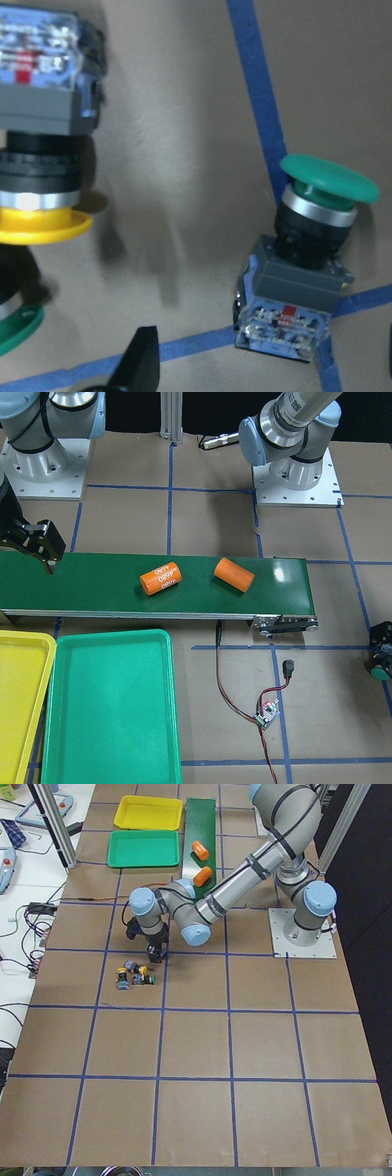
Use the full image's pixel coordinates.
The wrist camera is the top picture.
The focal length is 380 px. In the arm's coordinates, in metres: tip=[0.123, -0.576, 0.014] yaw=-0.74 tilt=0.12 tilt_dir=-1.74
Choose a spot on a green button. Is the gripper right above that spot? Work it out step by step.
Green button: pixel (309, 262)
Spot straight below the gripper: (270, 333)
Offset right in the picture: about 0.014 m
Offset up in the picture: about 0.033 m
Picture right, in the arm's axes = (cos(yaw), sin(yaw)) = (cos(-0.74), sin(-0.74)) = (0.738, -0.674)
Picture up, in the arm's axes = (-sin(yaw), cos(yaw)) = (0.674, 0.738)
Move = offset right * picture right + offset up * picture up = 0.014 * (0.738, -0.674) + 0.033 * (0.674, 0.738) = (0.033, 0.015) m
New position = tip + move = (0.123, -0.576) + (0.033, 0.015) = (0.156, -0.561) m
Distance to move = sqrt(0.033^2 + 0.015^2) = 0.036 m
Lined up (within 0.02 m)? 0.036 >= 0.02, so no
